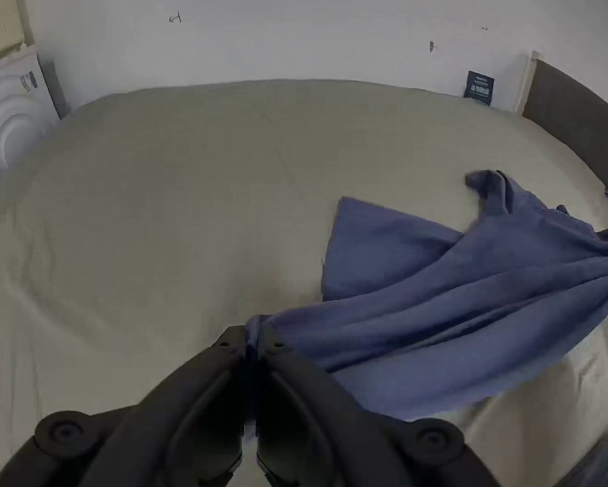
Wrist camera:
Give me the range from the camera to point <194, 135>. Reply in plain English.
About 46.4 cm.
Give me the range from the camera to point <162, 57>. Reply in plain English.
About 69.4 cm.
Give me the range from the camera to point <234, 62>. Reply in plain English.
About 76.4 cm.
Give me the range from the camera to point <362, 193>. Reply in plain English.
About 36.7 cm.
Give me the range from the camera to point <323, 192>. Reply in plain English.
About 36.4 cm.
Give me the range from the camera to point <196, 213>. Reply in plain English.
About 31.8 cm.
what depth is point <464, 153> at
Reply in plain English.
The camera is 49.3 cm from point <464, 153>.
